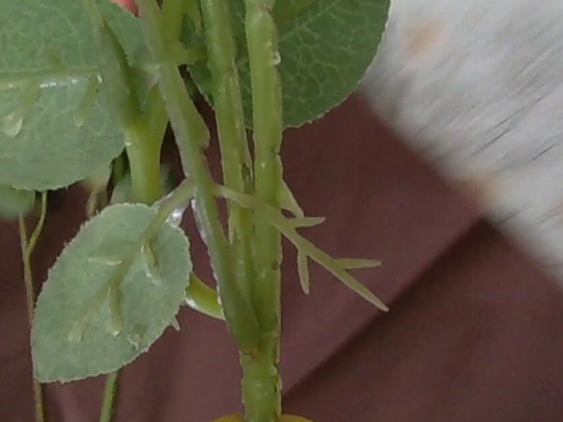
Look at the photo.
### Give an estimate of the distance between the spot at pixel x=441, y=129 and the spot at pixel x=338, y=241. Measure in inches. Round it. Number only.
3

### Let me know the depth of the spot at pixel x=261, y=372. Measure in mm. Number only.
85

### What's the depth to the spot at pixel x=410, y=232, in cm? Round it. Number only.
24

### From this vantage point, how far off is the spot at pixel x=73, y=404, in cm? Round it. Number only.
28

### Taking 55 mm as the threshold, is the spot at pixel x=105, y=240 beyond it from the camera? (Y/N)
Y

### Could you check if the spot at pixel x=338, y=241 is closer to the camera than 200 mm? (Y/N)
N

